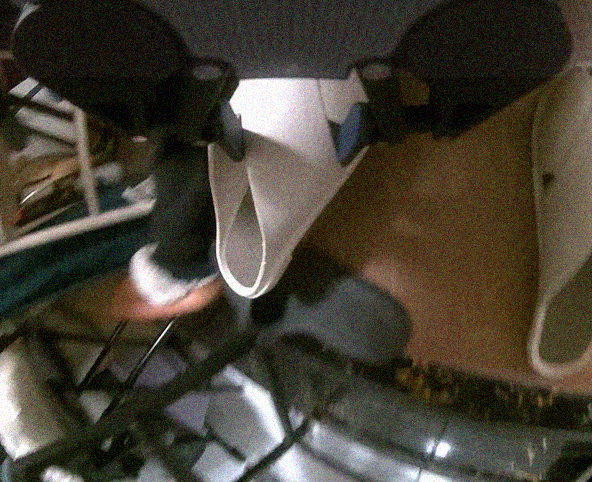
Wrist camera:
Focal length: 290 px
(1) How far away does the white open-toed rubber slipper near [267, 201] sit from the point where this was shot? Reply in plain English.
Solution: Maybe 14.9 cm.
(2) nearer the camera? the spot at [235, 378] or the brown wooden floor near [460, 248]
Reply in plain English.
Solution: The brown wooden floor near [460, 248] is in front.
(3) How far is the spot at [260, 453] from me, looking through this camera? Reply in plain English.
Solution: Close to 90.4 cm.
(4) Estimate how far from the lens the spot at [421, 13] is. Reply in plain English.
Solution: Approximately 3.6 cm.
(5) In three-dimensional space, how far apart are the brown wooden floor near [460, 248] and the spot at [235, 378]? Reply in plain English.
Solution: Best guess: 64.5 cm.
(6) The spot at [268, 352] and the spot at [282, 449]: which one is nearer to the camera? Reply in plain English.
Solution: the spot at [268, 352]
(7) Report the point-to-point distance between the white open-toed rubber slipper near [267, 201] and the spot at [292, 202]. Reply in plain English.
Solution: They're about 1.3 cm apart.
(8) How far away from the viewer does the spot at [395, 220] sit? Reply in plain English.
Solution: Approximately 23.7 cm.
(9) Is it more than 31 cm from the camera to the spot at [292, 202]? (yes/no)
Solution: no
